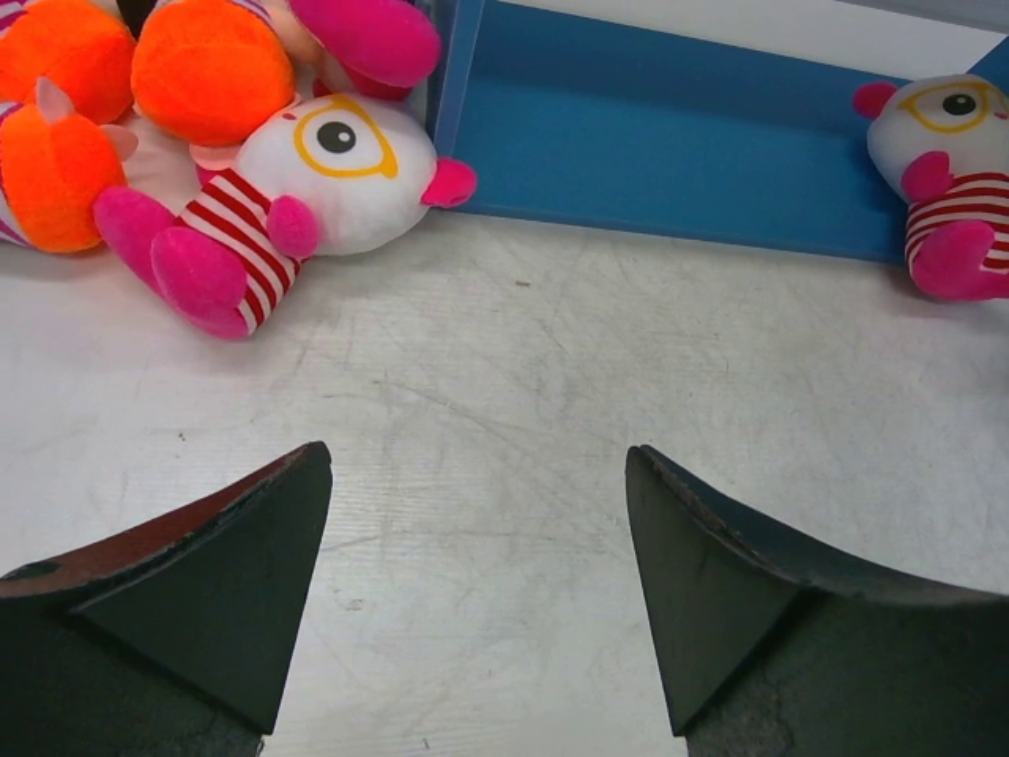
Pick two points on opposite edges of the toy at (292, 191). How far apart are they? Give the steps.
Actual span ≈ 17.5 cm
Edge pixels: (145, 283), (412, 117)
Span in the image = √((412 − 145)² + (283 − 117)²) = 314 px
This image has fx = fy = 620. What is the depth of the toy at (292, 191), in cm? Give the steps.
Depth = focal length × actual span / span in the image = 620 × 17.5 / 314 = 34.6 cm
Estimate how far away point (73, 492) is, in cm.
32.7
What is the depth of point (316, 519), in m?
0.139
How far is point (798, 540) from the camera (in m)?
0.088
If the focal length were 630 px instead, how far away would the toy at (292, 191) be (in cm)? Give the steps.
Depth = focal length × actual span / span in the image = 630 × 17.5 / 314 = 35.1 cm
